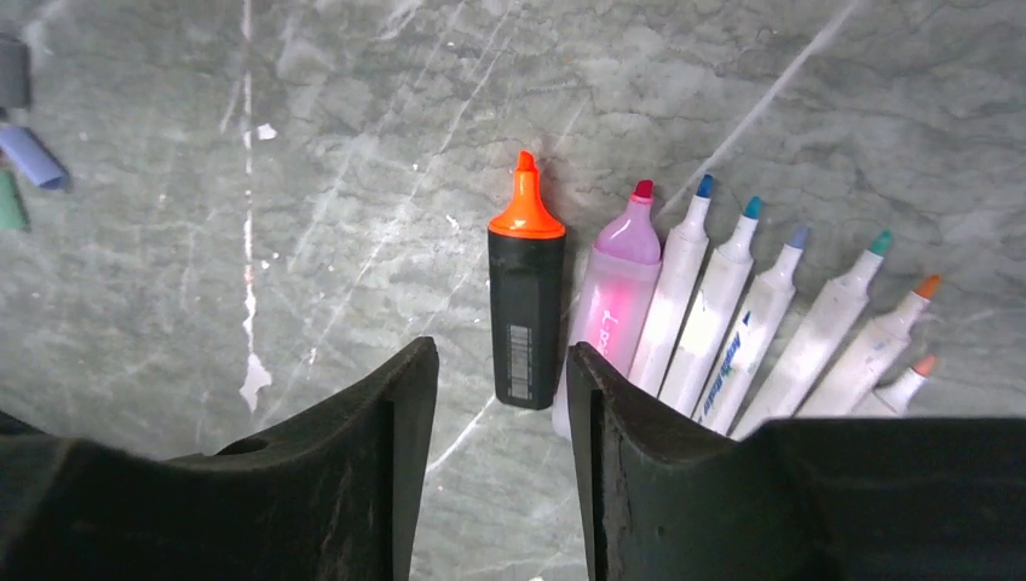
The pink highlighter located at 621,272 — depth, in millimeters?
173 millimeters

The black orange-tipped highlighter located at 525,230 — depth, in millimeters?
175 millimeters

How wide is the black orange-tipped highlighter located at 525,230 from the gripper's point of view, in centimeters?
2.5 centimeters

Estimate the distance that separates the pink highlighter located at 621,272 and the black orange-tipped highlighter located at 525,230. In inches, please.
1.4 inches

